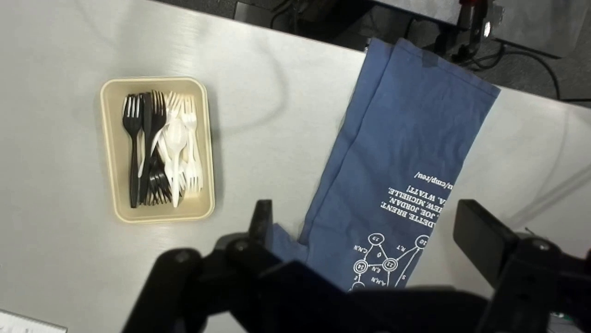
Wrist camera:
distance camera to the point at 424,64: 22.8 inches.
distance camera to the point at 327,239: 23.9 inches.
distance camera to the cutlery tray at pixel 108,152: 19.8 inches.
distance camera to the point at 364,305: 3.2 inches.
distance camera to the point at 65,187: 21.5 inches.
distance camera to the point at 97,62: 20.5 inches.
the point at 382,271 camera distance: 24.5 inches.
